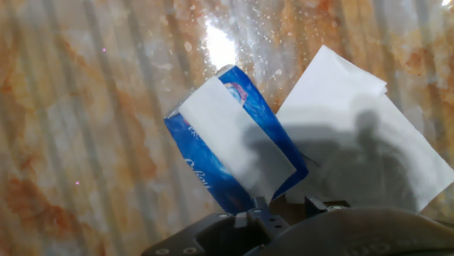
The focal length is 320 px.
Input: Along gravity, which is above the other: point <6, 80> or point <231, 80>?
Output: point <231, 80>
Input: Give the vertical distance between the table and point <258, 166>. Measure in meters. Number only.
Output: 0.054
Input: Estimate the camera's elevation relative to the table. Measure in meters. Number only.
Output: 0.377
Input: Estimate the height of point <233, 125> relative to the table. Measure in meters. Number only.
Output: 0.051
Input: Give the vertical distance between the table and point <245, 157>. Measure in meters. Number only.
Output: 0.054
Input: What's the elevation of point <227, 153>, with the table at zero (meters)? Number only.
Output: 0.054
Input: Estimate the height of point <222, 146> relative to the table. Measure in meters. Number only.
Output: 0.054
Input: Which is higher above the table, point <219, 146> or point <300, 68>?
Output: point <219, 146>
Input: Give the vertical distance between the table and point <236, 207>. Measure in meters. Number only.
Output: 0.048
